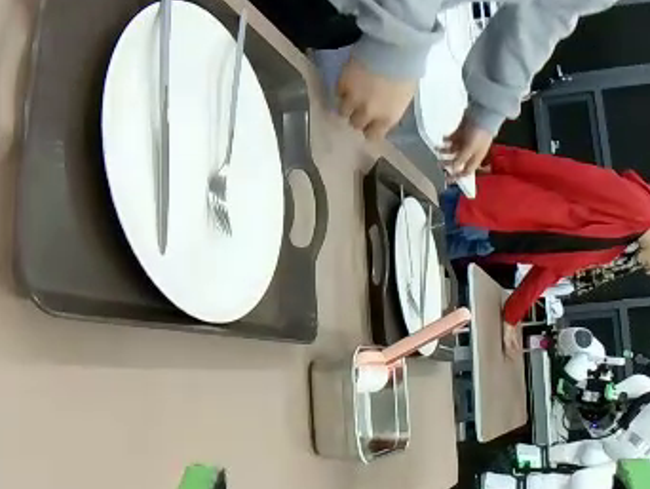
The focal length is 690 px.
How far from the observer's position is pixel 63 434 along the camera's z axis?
1.279 ft

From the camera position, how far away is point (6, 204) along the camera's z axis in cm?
37.3

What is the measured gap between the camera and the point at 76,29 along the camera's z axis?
43.5 cm

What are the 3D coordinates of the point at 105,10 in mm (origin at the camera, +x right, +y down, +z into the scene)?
(-160, -168, 464)

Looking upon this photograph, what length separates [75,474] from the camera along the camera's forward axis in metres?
0.390

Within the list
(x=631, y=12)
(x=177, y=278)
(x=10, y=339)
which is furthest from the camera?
(x=631, y=12)

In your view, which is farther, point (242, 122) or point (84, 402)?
point (242, 122)

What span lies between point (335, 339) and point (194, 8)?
414 mm

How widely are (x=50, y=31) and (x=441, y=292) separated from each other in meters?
0.976

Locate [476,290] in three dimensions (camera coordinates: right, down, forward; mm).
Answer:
(511, 153, 2302)

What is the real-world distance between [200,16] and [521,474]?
2.045m

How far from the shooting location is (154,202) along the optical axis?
483mm

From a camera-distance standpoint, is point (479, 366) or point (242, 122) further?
point (479, 366)

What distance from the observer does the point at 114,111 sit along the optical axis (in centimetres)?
44.1

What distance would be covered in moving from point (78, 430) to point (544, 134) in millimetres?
4591

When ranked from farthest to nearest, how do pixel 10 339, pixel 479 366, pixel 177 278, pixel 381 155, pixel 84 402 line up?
pixel 479 366, pixel 381 155, pixel 177 278, pixel 84 402, pixel 10 339

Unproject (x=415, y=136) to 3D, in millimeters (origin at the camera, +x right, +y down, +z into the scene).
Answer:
(188, -231, 1446)

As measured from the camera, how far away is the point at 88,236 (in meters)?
0.431

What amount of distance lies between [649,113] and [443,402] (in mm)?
3800

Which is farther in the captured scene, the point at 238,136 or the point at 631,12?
the point at 631,12

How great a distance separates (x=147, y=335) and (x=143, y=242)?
7.0 centimetres

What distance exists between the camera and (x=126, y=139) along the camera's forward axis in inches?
17.91

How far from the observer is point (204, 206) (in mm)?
547
